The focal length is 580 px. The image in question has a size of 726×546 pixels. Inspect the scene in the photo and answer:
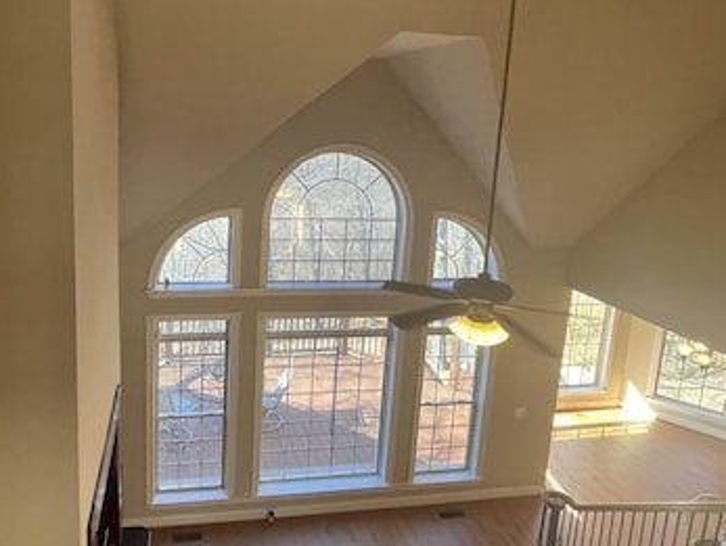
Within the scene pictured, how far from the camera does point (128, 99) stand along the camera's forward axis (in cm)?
328

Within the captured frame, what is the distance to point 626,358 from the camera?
1062 cm

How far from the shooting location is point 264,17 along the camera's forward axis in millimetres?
3006

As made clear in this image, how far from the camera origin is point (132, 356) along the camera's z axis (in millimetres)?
5233

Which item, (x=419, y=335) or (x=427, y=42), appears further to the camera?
(x=419, y=335)

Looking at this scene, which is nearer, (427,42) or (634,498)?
(427,42)

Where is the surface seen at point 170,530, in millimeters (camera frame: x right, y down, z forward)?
(-1933, 2505, 5724)

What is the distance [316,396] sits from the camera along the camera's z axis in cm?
633

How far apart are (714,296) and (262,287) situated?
3784mm

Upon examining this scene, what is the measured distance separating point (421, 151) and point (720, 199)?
2411mm

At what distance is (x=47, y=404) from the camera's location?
164 cm

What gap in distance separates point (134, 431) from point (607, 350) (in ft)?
26.1

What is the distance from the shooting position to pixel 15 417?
1.61 meters

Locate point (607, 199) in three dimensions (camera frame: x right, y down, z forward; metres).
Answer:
(2.23, -0.73, 5.93)

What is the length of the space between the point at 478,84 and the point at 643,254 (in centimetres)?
265

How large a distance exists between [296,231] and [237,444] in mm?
2223

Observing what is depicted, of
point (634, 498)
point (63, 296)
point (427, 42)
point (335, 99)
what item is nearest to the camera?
point (63, 296)

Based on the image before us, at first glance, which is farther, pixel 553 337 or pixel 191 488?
pixel 553 337

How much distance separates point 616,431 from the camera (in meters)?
9.86

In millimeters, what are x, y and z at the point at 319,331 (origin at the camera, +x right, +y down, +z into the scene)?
(-508, 582, 6111)

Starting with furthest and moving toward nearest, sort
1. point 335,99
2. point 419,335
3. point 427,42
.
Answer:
point 419,335, point 335,99, point 427,42

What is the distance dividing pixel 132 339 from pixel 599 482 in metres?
6.22

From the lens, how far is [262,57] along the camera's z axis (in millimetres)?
3285
